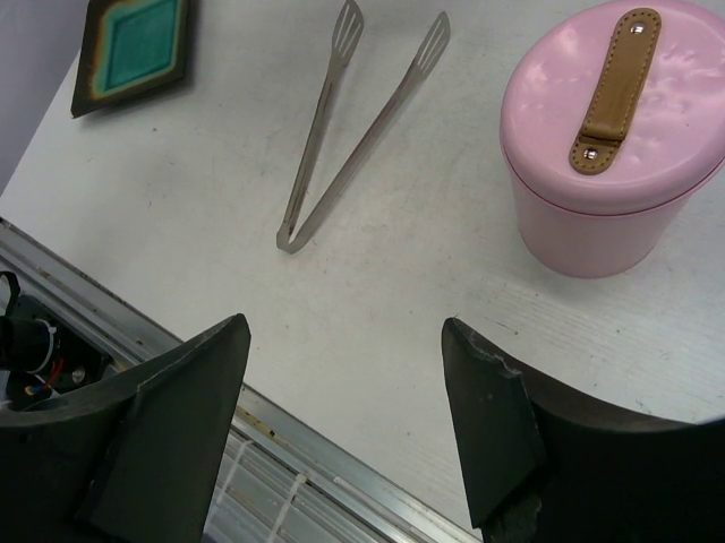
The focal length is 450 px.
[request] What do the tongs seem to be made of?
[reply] Metal, probably stainless steel
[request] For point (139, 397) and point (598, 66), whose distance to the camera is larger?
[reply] Looks like point (598, 66).
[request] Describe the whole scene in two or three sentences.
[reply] A pair of tongs, a lidded pink container and a dark-edged teal square dish sit on a scuffed white table. Two dark gripper fingers reach in from the bottom of the view. Metal rails run along the table's edge at the lower left, with some wiring and a dark device beyond them.
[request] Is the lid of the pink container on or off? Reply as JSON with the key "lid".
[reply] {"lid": "on"}
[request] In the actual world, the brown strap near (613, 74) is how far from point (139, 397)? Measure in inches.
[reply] Just about 9.0 inches.
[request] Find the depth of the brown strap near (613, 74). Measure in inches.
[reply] It's roughly 8.0 inches from the lens.
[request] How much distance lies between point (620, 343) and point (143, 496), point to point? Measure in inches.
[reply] Roughly 13.3 inches in a straight line.
